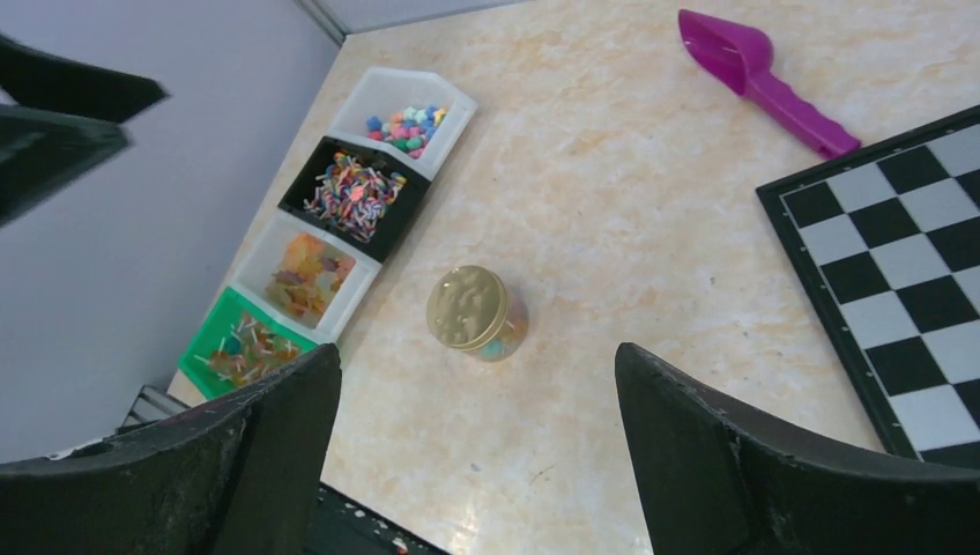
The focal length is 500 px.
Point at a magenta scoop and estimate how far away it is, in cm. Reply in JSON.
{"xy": [729, 46], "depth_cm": 47.4}
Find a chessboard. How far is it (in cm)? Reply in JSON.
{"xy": [876, 213], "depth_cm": 38.6}
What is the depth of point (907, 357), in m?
0.341
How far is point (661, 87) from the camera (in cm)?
55.5
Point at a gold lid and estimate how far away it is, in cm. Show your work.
Position in the image: (467, 300)
Opposite edges: (448, 346), (486, 269)
Apparent size = √((486 − 448)² + (346 − 269)²) = 86 px
Actual size ≈ 8.1 cm
Distance = focal length × actual size / apparent size = 500 × 8.1 / 86 = 47.1 cm
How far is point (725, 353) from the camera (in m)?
0.417
